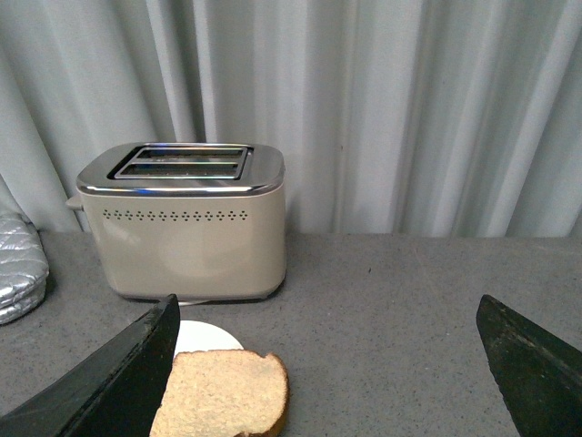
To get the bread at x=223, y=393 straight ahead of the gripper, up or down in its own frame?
Down
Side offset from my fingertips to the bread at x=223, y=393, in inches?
Left: 3.0 inches
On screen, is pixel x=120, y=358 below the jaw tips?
Yes
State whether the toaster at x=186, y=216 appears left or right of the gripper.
Left
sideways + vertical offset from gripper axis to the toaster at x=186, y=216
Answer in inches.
Left: 5.1 inches, down: 5.3 inches
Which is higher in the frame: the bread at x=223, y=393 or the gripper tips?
The gripper tips
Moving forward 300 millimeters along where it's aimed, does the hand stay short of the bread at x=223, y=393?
No
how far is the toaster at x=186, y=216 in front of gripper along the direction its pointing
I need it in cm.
29.1 centimeters
